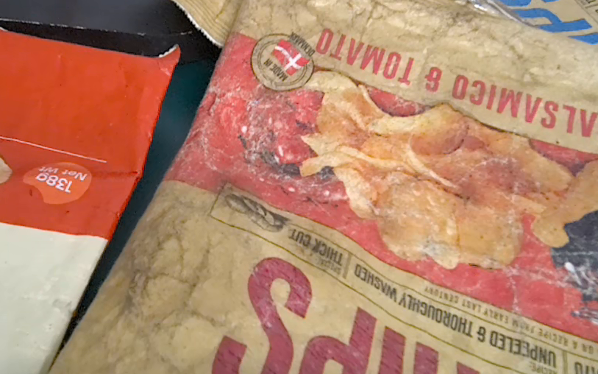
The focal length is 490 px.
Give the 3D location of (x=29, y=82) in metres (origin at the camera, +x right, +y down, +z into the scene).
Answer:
(-0.118, -0.044, 0.200)

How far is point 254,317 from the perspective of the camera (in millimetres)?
160

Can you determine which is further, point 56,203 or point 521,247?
point 521,247

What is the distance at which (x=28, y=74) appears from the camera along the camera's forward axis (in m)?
0.20

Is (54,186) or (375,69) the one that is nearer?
(54,186)

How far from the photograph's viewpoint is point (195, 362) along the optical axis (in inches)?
5.71

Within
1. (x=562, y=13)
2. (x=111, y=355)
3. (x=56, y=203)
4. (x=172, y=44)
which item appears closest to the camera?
(x=111, y=355)

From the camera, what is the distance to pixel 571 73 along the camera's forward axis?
244 mm

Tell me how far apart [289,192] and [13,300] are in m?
0.11

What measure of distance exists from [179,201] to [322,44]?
0.09 meters

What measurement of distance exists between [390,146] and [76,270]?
0.13 meters

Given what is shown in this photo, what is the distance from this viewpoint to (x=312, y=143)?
20.7 cm

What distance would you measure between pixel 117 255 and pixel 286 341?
0.227ft

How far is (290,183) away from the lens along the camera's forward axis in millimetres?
196

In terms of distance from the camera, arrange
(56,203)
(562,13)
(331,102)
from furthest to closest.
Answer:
(562,13) > (331,102) > (56,203)

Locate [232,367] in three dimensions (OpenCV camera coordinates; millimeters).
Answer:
(-21, 52, 148)

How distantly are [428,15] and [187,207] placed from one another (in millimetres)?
135

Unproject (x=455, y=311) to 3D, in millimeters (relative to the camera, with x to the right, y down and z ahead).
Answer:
(51, 41, 184)

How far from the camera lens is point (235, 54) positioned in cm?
21.4

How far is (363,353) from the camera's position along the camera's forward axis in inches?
6.46

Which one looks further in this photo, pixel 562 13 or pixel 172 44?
pixel 562 13

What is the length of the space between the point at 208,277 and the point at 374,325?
0.187 feet

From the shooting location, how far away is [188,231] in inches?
6.84
